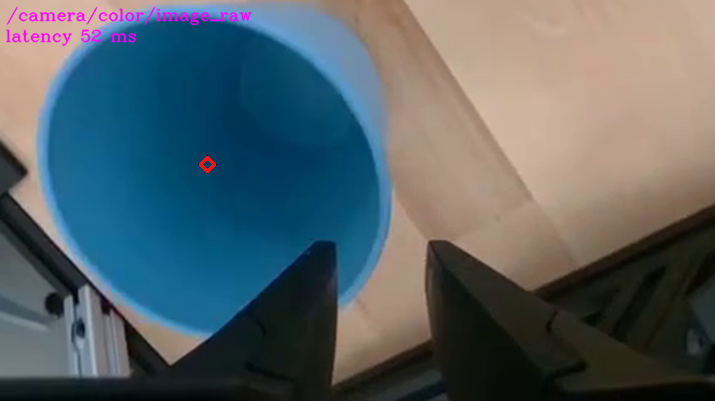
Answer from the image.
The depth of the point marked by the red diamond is 17.5 cm.
